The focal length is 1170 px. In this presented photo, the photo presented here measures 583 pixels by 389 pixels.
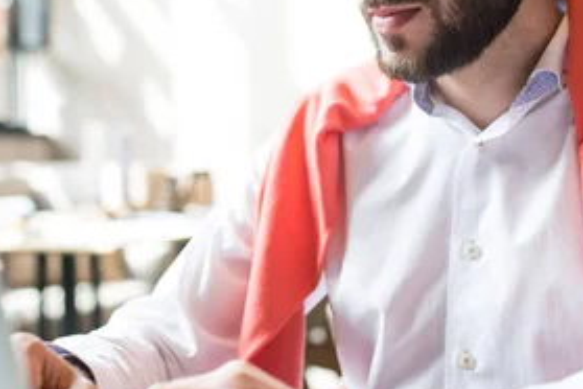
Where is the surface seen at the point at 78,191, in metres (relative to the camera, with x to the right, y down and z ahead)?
(-1.15, -0.02, 6.29)

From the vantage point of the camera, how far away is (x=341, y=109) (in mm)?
1321

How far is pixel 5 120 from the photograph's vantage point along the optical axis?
6.91 metres

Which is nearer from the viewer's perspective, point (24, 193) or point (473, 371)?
point (473, 371)

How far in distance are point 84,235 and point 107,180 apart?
0.54 meters

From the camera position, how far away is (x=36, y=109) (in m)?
7.43

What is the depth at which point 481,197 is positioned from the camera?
1.23m

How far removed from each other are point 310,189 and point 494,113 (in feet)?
0.71

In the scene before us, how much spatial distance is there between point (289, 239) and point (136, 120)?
6097 mm

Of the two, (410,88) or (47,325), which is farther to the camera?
(47,325)

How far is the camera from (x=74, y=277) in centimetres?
397

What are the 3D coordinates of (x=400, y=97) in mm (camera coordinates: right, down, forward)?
(125, -112, 1349)

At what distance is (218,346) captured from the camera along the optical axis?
1335 mm

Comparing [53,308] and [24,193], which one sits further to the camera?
[24,193]

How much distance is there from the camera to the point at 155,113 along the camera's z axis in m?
7.22

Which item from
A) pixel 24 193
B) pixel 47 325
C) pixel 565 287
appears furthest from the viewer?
pixel 24 193

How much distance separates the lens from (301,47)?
678cm

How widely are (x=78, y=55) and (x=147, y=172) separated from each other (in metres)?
3.03

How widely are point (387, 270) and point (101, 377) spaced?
1.07 feet

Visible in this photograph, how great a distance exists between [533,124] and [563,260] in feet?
0.50

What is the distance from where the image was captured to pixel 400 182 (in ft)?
4.24

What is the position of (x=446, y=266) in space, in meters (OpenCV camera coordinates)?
(0.16, 0.08, 1.25)

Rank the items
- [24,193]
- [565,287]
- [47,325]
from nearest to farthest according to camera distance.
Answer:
[565,287] < [47,325] < [24,193]
